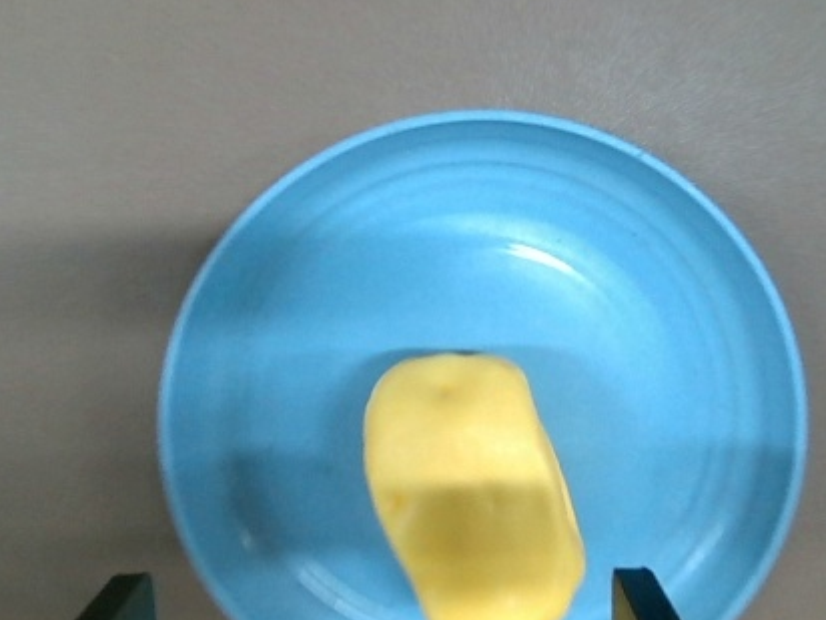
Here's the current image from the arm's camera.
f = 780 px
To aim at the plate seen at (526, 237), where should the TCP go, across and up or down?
Right 4.0 cm, then up 7.1 cm

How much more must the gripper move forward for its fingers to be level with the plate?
9.1 cm

